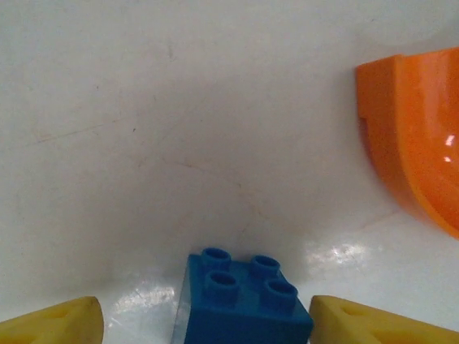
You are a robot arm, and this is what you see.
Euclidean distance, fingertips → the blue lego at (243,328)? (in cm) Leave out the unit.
1.8
